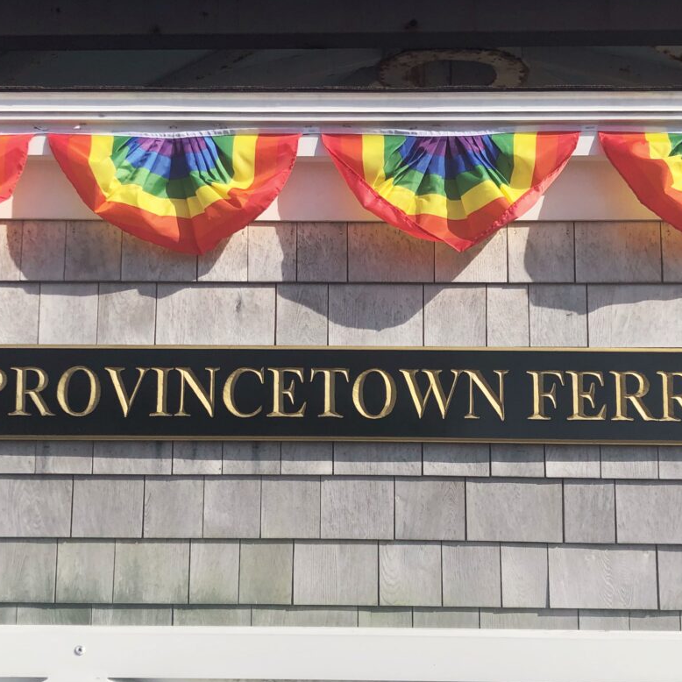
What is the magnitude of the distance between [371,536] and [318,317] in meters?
0.91

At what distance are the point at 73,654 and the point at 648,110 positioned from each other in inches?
124

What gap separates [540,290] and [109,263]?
180 cm

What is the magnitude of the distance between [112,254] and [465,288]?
148 cm

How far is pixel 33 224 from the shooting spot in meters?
3.38

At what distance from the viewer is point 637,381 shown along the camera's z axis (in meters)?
3.24

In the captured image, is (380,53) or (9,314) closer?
(9,314)

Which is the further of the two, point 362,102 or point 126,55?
point 126,55

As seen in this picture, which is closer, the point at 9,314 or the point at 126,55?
the point at 9,314

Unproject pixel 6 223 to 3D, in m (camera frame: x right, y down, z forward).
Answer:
(-1.42, -0.50, 3.39)

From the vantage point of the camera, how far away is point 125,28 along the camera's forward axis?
445 centimetres

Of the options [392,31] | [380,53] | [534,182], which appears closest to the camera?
[534,182]

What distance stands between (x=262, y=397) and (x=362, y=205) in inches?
34.7

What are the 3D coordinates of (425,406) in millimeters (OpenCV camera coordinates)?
(344, 264, 3265)

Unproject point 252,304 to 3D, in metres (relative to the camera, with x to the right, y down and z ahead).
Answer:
(-0.37, -0.15, 3.33)

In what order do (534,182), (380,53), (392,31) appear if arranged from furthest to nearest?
(380,53) > (392,31) > (534,182)

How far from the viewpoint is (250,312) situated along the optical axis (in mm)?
3332

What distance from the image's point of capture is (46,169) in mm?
3356

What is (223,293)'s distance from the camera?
3.34m

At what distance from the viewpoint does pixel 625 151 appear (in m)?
3.13

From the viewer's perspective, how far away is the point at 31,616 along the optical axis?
11.0 ft

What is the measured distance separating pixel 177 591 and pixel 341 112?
205 centimetres

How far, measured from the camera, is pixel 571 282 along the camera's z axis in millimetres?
3285
